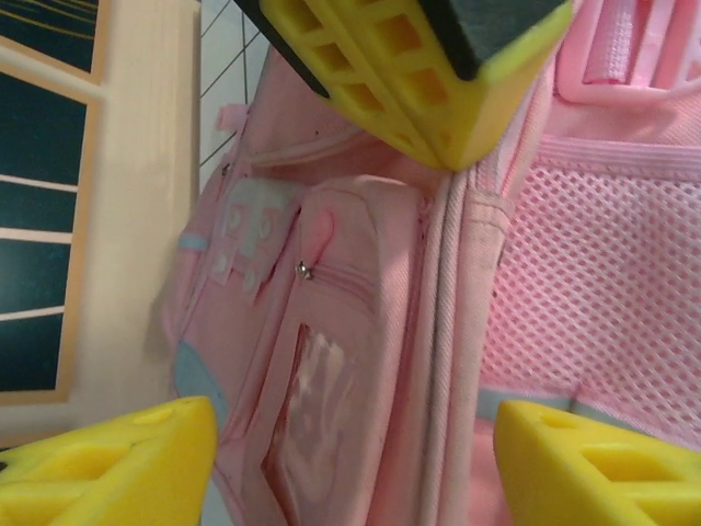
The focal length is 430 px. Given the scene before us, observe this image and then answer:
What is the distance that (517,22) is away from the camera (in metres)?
0.076

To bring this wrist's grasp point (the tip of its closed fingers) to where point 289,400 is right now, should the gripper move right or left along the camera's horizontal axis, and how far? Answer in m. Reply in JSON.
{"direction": "left", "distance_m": 0.029}

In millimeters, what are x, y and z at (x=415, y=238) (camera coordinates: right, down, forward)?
(19, -8, 123)

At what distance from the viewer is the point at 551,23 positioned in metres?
0.082

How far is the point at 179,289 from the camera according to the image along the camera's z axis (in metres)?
0.367

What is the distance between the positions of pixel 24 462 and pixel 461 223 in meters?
0.101

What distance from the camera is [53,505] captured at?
59mm

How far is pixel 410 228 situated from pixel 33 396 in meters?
0.389

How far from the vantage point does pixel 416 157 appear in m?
0.113

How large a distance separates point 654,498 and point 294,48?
0.345 ft

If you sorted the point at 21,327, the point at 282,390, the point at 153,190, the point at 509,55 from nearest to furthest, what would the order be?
1. the point at 509,55
2. the point at 282,390
3. the point at 21,327
4. the point at 153,190

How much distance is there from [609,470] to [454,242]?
0.060m

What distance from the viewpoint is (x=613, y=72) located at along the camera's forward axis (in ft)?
0.447

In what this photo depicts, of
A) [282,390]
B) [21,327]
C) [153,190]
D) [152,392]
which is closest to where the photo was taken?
[282,390]

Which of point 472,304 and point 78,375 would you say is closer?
point 472,304

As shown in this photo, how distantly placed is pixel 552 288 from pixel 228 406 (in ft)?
0.646

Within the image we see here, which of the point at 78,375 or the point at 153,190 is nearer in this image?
the point at 78,375

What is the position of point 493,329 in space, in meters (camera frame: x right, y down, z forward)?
(0.049, 0.022, 0.147)

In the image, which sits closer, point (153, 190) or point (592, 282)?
point (592, 282)

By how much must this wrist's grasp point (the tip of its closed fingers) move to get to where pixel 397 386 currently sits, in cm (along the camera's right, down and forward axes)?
(1.2, 0.0, 3.0)

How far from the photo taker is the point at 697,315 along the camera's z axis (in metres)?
0.121

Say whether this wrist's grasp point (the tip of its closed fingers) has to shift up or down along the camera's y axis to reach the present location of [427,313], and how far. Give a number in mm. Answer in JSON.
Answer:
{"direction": "up", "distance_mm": 21}

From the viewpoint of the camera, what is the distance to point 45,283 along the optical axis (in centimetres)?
39.4

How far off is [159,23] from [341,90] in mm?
611

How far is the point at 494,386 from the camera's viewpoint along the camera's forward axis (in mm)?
145

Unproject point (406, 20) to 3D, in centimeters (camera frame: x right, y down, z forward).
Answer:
(1.1, -4.5, 8.0)

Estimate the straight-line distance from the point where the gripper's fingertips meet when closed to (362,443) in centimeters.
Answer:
3.5
